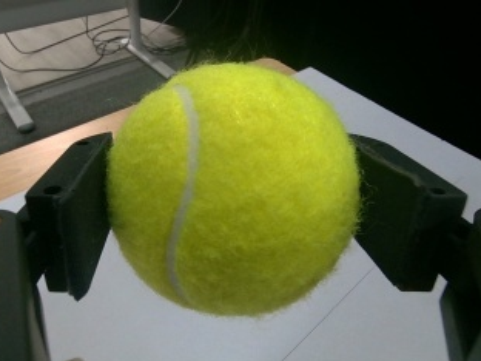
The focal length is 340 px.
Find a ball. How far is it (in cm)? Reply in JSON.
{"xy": [233, 185], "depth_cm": 7.5}
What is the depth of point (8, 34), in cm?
206.7
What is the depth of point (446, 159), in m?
0.463
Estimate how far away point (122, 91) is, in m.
1.729
